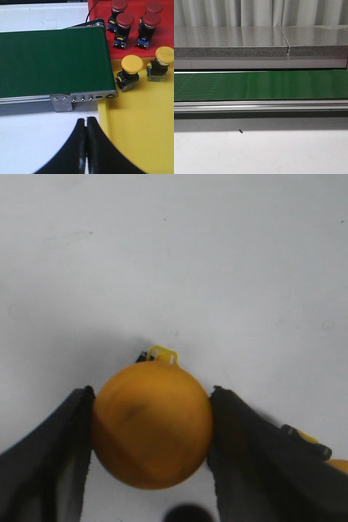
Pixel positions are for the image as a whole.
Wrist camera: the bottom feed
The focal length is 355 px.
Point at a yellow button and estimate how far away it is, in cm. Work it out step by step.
Pixel: (152, 425)
Edges: (113, 375), (191, 476)
Size in pixels = sqrt((191 - 113)^2 + (476 - 375)^2) = 128 px
Physical size ≈ 4.0 cm
Depth = focal length * physical size / size in pixels = 355 * 4.0 / 128 = 11.1 cm
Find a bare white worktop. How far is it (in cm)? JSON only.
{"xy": [152, 261], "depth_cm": 18.8}
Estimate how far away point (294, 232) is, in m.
0.199
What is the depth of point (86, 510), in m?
0.178
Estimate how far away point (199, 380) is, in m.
0.189
